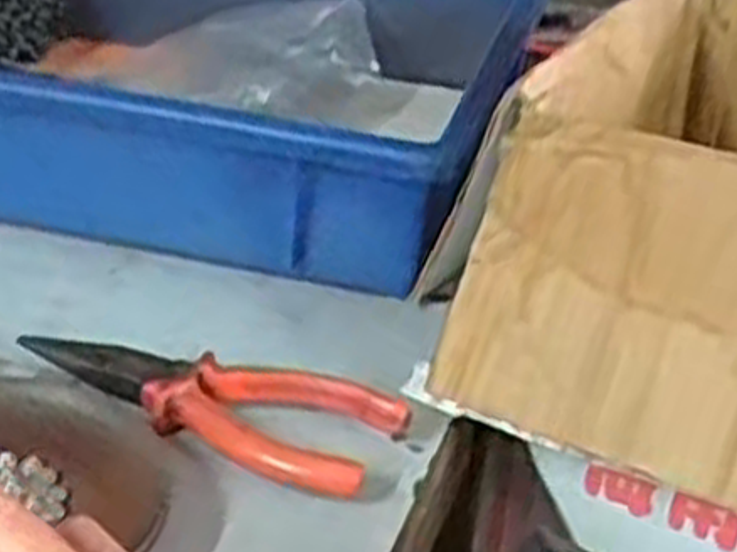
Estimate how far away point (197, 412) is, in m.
0.446
